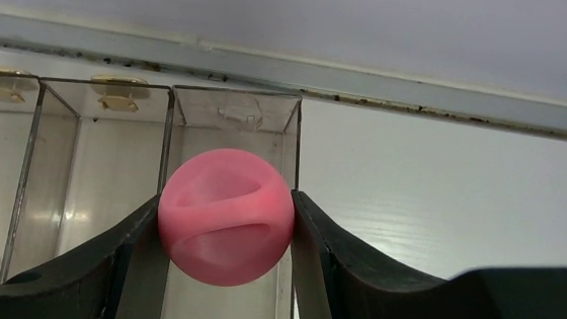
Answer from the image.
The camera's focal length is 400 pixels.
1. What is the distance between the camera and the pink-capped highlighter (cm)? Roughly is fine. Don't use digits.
eleven centimetres
